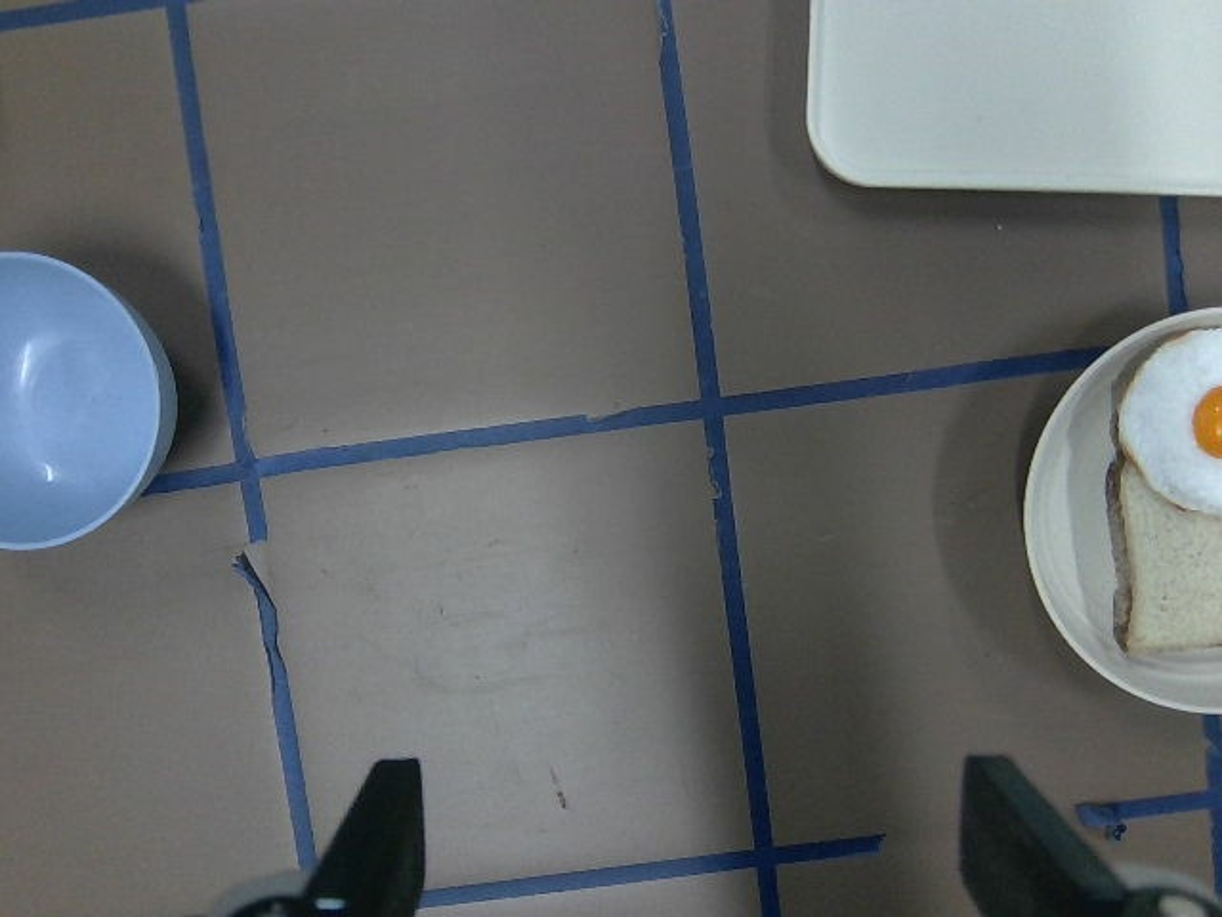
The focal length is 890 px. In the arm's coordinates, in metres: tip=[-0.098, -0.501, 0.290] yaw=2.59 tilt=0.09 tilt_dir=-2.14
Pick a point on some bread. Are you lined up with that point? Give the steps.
Bread: at (1165, 545)
Where the gripper would land: (644, 559)
Gap right in the picture ≈ 0.255 m
Gap up in the picture ≈ 0.005 m
Picture right, in the arm's axes = (cos(yaw), sin(yaw)) = (cos(2.59), sin(2.59)) = (-0.852, 0.524)
Picture up, in the arm's axes = (-sin(yaw), cos(yaw)) = (-0.524, -0.852)
Move = gap right × picture right + gap up × picture up = 0.255 × (-0.852, 0.524) + 0.005 × (-0.524, -0.852) = (-0.220, 0.129) m
Target = tip + move = (-0.098, -0.501) + (-0.220, 0.129) = (-0.318, -0.372) m
Distance to move = √((-0.220)² + 0.129²) = 0.255 m
Lined up (within 0.02 m)? 0.255 ≥ 0.02, so no
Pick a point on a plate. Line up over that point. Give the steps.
Plate: at (1072, 562)
Where the gripper would land: (644, 559)
Gap right in the picture ≈ 0.215 m
Gap up in the picture ≈ -0.004 m
Picture right, in the arm's axes = (cos(yaw), sin(yaw)) = (cos(2.59), sin(2.59)) = (-0.852, 0.524)
Picture up, in the arm's axes = (-sin(yaw), cos(yaw)) = (-0.524, -0.852)
Move = gap right × picture right + gap up × picture up = 0.215 × (-0.852, 0.524) + (-0.004) × (-0.524, -0.852) = (-0.181, 0.116) m
Target = tip + move = (-0.098, -0.501) + (-0.181, 0.116) = (-0.279, -0.385) m
Distance to move = √((-0.181)² + 0.116²) = 0.215 m
Lined up to begin with (within 0.02 m)? 0.215 ≥ 0.02, so no
